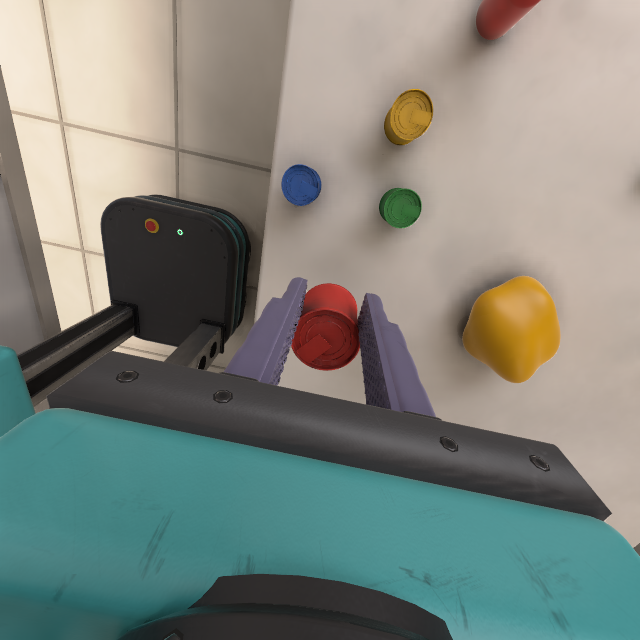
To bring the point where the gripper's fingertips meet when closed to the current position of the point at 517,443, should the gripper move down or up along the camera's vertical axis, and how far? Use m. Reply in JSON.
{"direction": "down", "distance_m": 0.048}

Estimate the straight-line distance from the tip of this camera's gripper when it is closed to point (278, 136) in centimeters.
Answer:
31.7

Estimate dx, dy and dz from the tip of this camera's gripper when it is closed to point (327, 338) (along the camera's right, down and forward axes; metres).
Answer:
(-0.004, 0.027, -0.006)

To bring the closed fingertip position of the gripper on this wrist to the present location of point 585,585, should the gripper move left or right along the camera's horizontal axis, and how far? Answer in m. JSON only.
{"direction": "right", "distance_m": 0.036}

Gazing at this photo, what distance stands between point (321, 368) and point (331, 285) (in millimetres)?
69

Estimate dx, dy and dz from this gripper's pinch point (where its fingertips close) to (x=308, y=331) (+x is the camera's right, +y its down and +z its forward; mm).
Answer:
(-18, 22, -8)

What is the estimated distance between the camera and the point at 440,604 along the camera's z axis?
4.2cm

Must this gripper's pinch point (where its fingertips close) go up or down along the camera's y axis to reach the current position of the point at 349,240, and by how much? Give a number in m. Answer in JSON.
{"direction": "up", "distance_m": 0.113}

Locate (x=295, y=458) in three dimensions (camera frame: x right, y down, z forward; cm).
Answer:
(-0.5, 2.9, 6.0)

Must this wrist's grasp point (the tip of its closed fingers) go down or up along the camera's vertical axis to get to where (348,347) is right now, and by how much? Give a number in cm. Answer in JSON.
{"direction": "down", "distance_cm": 3.4}

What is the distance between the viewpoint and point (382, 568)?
4.5cm

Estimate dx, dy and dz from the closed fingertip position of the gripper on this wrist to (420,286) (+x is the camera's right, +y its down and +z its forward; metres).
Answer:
(0.159, -0.042, 0.269)

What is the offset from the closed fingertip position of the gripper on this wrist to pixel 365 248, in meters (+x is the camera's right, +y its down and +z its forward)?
(0.063, -0.101, 0.249)

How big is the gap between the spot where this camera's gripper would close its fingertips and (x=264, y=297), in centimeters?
31.8

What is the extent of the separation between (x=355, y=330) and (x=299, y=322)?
0.129 feet

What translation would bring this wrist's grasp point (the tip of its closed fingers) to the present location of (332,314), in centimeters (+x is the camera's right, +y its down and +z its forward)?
(-0.1, 1.0, -1.4)

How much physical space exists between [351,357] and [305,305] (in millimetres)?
51

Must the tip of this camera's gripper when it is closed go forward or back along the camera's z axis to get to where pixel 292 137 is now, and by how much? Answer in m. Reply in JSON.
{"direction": "forward", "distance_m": 0.190}

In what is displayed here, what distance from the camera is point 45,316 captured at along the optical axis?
3.000ft

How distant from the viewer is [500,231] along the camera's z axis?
0.431m
